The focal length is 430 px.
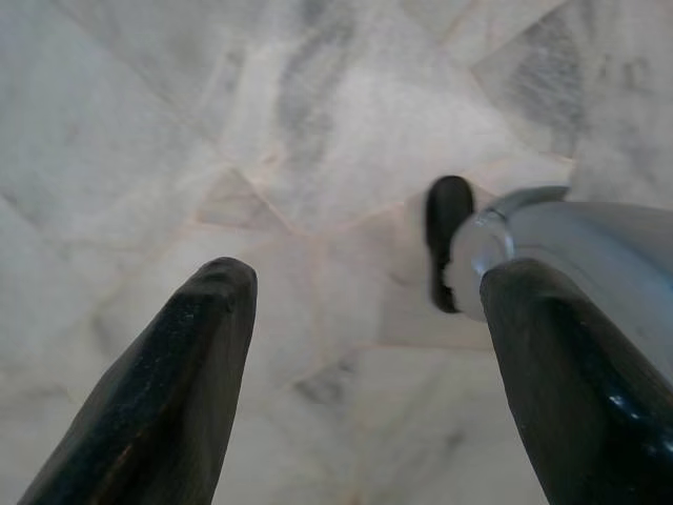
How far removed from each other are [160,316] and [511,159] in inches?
24.11

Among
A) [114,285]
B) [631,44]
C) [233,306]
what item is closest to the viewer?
[233,306]

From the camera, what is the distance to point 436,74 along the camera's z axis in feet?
1.934

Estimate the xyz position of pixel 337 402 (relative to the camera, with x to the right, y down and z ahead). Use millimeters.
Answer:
(-5, 237, 666)

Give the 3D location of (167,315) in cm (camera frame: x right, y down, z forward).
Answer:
(-2.9, 1.0, 7.0)

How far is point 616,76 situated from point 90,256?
0.816 metres

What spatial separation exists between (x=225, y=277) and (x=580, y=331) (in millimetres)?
65

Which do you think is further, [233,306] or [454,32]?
[454,32]

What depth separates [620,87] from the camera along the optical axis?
1.899 feet

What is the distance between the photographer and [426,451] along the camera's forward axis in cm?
66.4

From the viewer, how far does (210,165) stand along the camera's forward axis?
628 mm

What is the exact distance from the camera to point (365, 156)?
610mm

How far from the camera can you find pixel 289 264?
642 millimetres

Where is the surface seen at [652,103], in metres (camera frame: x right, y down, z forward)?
(0.430, -0.205, 0.579)

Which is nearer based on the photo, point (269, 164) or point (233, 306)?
point (233, 306)

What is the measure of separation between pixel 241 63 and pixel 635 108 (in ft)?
1.837

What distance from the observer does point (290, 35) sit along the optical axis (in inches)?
23.78

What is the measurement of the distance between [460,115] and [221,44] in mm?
360

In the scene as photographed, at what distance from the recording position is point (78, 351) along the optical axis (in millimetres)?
685

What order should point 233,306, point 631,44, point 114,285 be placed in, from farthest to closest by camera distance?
point 114,285 > point 631,44 > point 233,306

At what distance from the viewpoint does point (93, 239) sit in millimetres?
658

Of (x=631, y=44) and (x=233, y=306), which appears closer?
(x=233, y=306)

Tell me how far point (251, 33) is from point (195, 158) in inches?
7.84
